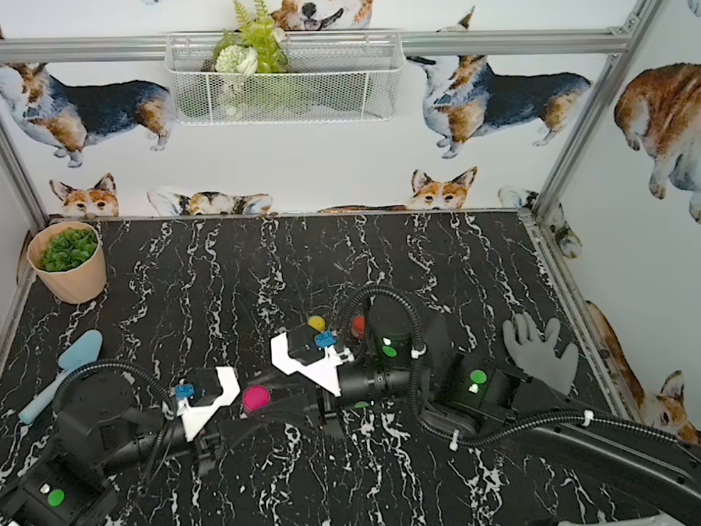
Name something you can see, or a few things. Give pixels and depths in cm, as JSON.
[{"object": "green fern plant", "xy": [254, 47], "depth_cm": 83.9}, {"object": "beige pot with green plant", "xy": [65, 256], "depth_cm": 101.7}]
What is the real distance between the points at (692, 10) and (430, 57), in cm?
40.3
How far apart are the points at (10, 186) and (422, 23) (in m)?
0.899
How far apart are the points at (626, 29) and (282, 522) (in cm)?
102.1
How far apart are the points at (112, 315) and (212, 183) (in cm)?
38.2
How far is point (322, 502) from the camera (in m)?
0.837
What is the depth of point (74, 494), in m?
0.517
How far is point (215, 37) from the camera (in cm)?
89.7
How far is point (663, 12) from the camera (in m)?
0.886
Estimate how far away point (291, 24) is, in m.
0.949
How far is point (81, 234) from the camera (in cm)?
104.5
